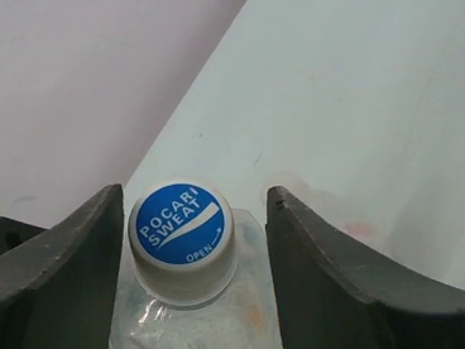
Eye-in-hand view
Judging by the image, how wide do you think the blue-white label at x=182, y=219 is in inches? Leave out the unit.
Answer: 1.1
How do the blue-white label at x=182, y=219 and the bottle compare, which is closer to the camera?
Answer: blue-white label
